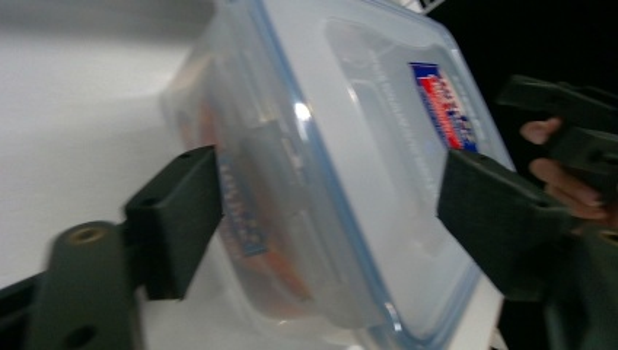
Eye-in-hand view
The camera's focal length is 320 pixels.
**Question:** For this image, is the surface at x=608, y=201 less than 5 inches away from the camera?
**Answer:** nope

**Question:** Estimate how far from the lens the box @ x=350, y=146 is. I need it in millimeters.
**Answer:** 88

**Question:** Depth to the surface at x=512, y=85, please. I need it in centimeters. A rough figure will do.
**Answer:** 27

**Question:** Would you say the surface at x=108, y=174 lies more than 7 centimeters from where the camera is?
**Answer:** yep

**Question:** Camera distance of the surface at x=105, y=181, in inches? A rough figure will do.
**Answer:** 4

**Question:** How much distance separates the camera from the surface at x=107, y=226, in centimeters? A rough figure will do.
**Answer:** 6

